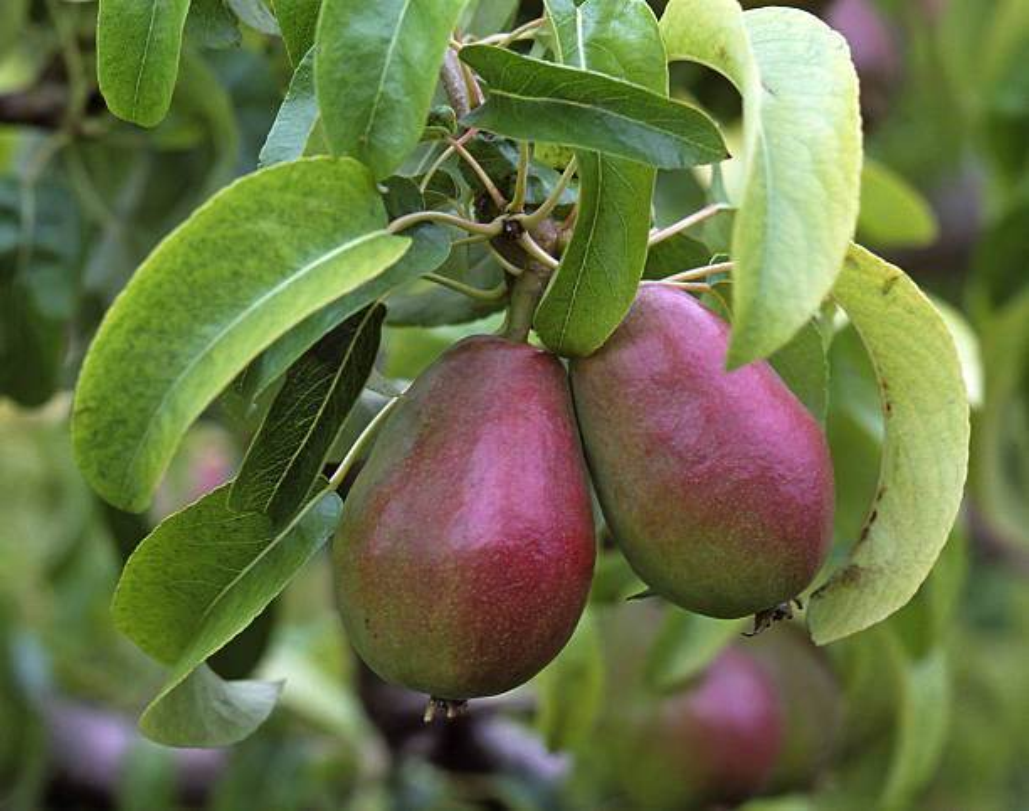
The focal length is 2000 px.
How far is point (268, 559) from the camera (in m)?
0.53
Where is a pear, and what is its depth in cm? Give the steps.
Pixel: (469, 525)
Endpoints: (436, 697), (506, 340)
Span in pixels = √((506 - 436)² + (697 - 340)²) = 364 px
Actual span ≈ 9.1 cm
Distance from the camera = focal length · actual span / span in pixels = 2000 · 9.1 / 364 = 50.0 cm
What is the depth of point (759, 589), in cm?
51.3
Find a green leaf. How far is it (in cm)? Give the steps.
Pixel: (905, 448)
Endpoints: (885, 616), (912, 283)
Span in pixels = √((912 - 885)² + (616 - 283)²) = 334 px
Actual span ≈ 8.9 cm
Distance from the camera = focal length · actual span / span in pixels = 2000 · 8.9 / 334 = 53.3 cm
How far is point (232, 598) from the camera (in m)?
0.52
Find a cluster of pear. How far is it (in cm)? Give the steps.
Pixel: (527, 503)
Endpoints: (338, 577), (809, 416)
Span in pixels = √((809 - 338)² + (577 - 416)²) = 498 px
Actual span ≈ 12.6 cm
Distance from the camera = focal length · actual span / span in pixels = 2000 · 12.6 / 498 = 50.6 cm
